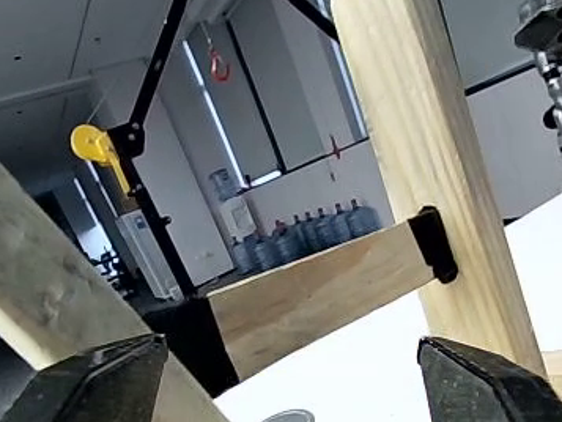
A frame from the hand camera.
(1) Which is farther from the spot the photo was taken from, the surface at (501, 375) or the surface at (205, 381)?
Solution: The surface at (205, 381)
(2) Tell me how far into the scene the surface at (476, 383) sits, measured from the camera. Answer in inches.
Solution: 2.7 inches
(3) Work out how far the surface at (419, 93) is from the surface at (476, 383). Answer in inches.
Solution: 5.5 inches
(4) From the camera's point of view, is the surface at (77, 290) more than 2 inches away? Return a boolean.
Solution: True
